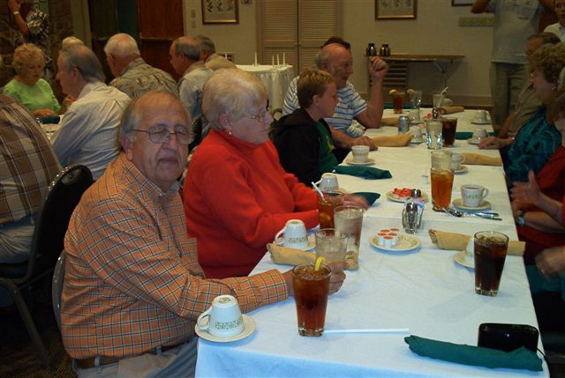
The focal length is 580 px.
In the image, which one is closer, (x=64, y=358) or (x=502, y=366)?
(x=502, y=366)

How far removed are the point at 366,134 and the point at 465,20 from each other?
5966mm

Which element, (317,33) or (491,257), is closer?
(491,257)

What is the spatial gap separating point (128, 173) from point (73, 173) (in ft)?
3.20

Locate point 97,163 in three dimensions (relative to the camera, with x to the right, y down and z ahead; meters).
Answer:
(-1.05, -0.15, 3.30)

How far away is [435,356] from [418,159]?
202cm

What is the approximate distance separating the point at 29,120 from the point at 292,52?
300 inches

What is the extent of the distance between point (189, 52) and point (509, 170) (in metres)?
3.64

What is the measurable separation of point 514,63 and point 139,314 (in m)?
5.90

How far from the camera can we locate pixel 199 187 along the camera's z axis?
6.53 ft

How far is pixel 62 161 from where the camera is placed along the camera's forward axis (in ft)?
10.9

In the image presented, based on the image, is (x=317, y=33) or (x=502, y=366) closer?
(x=502, y=366)

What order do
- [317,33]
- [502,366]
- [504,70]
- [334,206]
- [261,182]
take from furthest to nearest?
1. [317,33]
2. [504,70]
3. [261,182]
4. [334,206]
5. [502,366]

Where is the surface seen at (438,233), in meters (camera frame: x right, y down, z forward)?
(0.48, 0.14, 1.77)

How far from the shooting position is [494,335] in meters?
1.16

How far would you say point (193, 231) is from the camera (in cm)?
207

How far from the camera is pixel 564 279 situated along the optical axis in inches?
73.1

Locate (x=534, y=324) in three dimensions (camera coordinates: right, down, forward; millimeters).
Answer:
(567, 306, 1302)

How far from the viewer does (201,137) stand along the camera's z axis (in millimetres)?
4156

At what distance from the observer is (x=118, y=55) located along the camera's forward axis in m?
5.09

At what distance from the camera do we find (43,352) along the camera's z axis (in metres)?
2.57

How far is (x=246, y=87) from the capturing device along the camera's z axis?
210cm

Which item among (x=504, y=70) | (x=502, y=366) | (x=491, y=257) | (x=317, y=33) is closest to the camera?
(x=502, y=366)
